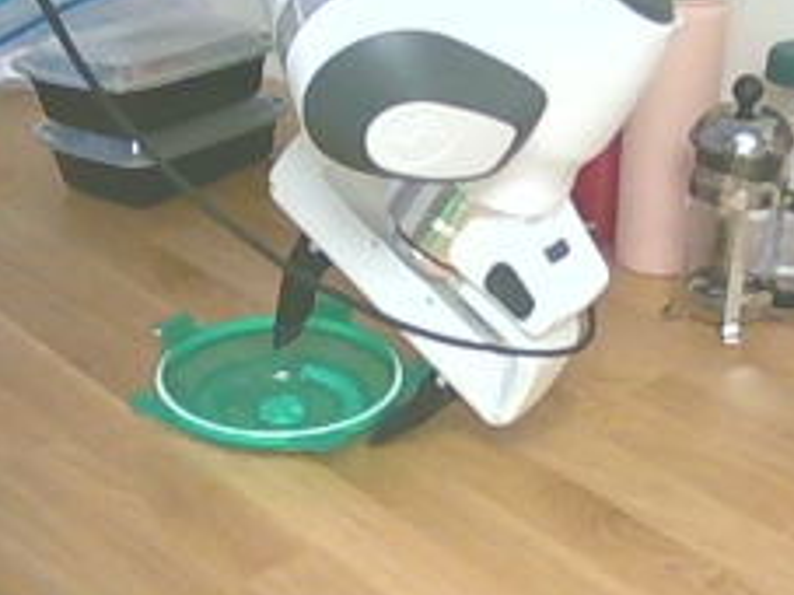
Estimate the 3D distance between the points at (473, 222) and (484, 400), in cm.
11.5
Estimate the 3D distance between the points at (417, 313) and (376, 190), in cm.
7.1
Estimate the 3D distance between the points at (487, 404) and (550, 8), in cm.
23.8
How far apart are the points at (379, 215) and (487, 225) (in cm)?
8.8
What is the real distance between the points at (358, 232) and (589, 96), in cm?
18.4
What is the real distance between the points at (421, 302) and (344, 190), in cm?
7.5
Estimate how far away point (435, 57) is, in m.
0.574
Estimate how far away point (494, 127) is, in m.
0.605
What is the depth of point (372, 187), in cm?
74.0
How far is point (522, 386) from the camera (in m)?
0.733
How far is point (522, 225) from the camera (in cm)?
69.4
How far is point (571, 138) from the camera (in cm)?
64.7
